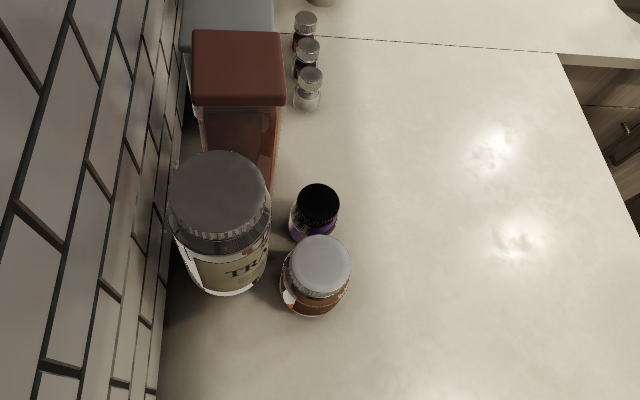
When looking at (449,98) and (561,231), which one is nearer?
(561,231)

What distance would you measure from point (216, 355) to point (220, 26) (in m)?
0.357

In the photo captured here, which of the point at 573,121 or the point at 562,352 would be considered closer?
the point at 562,352

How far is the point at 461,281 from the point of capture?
1.681 feet

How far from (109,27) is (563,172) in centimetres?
61.7

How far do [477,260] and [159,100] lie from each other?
419mm

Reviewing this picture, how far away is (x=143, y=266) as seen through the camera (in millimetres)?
353

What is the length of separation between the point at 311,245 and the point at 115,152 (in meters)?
0.202

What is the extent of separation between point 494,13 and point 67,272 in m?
0.821

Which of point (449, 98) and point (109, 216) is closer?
point (109, 216)

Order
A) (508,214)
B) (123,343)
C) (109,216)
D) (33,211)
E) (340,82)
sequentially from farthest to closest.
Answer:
1. (340,82)
2. (508,214)
3. (123,343)
4. (109,216)
5. (33,211)

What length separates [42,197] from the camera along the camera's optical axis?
181 millimetres

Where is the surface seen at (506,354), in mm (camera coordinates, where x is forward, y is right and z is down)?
(479, 216, 179)

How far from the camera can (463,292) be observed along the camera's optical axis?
0.506 meters

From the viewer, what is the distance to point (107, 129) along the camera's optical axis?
0.860 ft

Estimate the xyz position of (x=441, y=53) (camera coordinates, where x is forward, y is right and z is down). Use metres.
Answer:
(0.700, 0.206, -0.248)

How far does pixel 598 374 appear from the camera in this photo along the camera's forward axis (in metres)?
0.484

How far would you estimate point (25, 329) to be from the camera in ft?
0.549

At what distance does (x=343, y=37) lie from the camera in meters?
0.682

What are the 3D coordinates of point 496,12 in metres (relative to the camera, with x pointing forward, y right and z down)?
(0.775, 0.331, -0.352)

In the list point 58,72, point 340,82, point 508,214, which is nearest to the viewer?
point 58,72

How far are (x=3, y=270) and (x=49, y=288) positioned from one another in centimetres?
3.8

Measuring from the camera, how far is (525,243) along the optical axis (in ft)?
1.810
